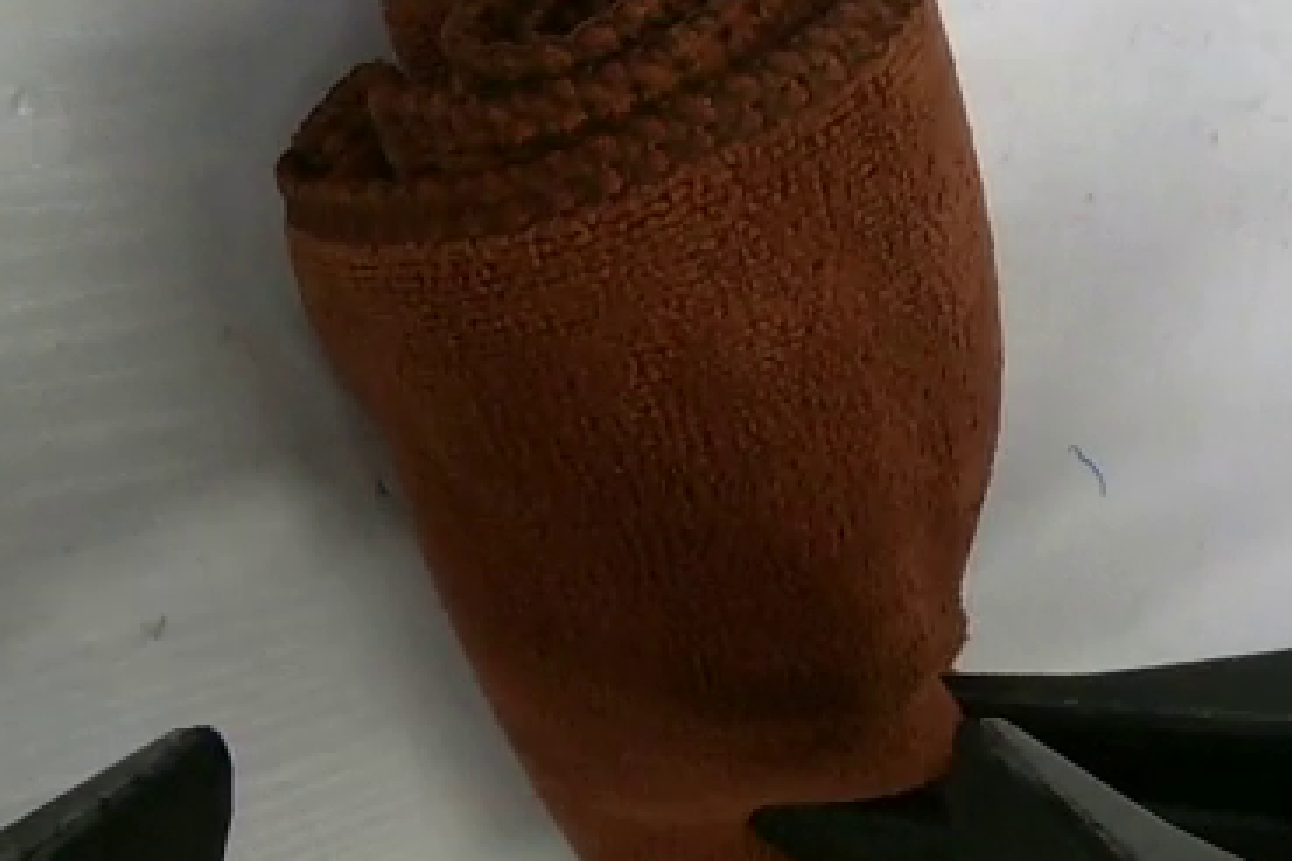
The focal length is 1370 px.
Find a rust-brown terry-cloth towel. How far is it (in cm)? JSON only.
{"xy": [638, 246], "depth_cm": 12.6}
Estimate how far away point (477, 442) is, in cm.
14.0
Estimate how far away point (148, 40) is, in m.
0.151
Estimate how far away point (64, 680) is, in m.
0.171
